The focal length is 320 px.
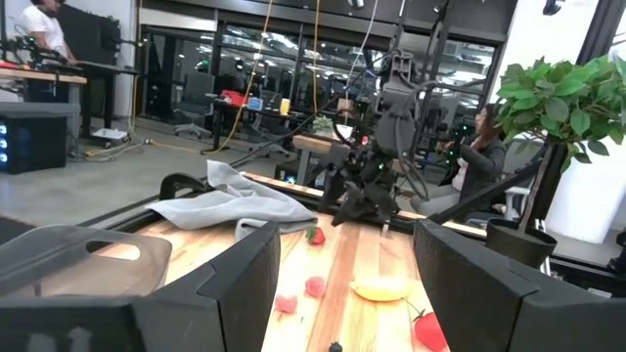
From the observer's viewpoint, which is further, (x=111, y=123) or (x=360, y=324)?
(x=111, y=123)

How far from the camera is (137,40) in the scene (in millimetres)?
4609

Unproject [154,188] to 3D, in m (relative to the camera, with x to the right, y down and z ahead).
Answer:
(-1.584, 0.088, 3.079)

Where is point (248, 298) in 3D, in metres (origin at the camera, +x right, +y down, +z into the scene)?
(-0.016, 0.028, 0.073)

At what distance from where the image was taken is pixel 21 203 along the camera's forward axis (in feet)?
7.476

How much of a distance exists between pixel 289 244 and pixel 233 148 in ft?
15.911

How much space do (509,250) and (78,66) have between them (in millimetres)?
4444

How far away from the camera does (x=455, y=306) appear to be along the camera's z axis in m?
0.080

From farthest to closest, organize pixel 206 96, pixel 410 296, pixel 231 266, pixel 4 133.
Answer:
pixel 206 96 → pixel 4 133 → pixel 410 296 → pixel 231 266

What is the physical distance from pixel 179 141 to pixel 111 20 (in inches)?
74.57

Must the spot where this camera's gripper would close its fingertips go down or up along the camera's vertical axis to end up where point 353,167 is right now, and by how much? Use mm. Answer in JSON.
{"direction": "up", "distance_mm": 41}

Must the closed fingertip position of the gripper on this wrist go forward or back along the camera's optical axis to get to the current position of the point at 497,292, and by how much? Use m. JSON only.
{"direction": "back", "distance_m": 0.046}

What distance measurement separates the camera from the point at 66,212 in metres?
2.279

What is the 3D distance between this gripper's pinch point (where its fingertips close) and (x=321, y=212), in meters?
0.685

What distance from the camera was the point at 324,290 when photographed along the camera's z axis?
1.531 feet

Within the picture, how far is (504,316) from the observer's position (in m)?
0.062

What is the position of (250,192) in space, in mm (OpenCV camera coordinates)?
(-154, 30, 750)

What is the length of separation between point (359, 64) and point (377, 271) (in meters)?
4.403

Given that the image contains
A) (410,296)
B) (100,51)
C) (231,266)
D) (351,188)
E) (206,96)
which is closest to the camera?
(231,266)

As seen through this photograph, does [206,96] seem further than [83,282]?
Yes

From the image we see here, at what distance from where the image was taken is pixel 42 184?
2659mm

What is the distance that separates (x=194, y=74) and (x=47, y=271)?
5298mm

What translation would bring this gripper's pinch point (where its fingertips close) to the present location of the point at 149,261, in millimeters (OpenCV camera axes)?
(-199, 74, 246)

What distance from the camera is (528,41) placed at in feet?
12.496

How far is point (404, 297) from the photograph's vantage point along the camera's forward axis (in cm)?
48.7

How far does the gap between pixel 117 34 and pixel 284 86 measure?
7.296 ft

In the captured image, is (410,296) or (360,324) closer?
(360,324)
